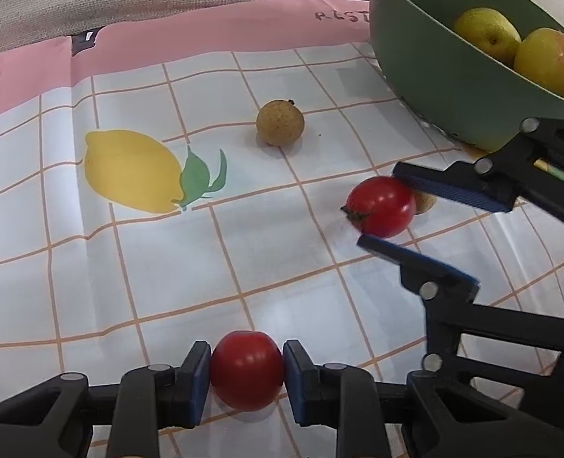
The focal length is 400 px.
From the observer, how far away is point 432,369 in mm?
134

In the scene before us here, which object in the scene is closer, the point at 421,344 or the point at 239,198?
the point at 421,344

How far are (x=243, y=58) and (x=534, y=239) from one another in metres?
0.229

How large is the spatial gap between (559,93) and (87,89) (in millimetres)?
321

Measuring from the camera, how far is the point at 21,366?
0.135 metres

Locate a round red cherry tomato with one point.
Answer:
(245,370)

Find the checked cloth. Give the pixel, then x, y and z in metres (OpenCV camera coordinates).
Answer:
[6,272], at (-0.131, 0.019, 0.159)

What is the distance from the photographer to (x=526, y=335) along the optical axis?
113 mm

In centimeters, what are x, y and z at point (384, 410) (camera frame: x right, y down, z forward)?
(2.7, 4.5, 9.2)

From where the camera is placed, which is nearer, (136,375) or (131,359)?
(136,375)

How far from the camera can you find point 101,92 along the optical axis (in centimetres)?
22.5

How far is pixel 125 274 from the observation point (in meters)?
0.170

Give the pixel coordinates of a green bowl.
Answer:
(426, 56)

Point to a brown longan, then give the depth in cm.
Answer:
[279, 123], 20.8 cm

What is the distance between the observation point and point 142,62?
9.66 inches

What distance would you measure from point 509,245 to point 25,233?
271 mm

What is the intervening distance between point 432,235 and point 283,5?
0.241 m

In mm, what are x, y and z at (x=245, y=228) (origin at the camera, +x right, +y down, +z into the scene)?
(-18, 0, 195)

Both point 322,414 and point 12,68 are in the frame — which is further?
point 12,68

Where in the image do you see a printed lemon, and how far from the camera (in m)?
(130, 176), 0.197 m

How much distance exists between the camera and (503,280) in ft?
0.672

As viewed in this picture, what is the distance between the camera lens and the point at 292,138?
21.6cm
